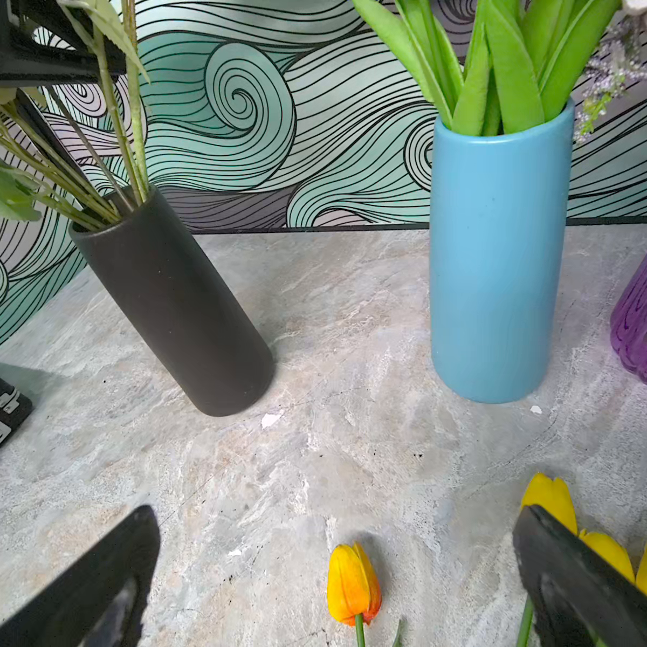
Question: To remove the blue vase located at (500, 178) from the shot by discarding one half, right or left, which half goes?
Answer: Right.

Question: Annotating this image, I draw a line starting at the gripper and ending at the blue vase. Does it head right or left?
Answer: Right.

